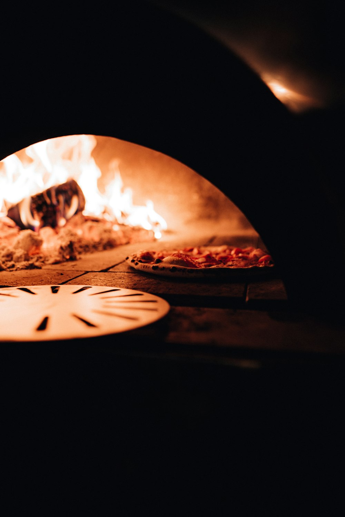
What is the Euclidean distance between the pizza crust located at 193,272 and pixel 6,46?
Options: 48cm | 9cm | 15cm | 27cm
48cm
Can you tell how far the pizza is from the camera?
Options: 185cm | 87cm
87cm
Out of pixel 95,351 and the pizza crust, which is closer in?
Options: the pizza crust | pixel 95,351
pixel 95,351
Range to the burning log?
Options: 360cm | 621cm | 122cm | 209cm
122cm
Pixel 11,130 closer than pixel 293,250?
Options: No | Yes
No
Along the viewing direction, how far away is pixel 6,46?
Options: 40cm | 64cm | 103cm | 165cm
64cm
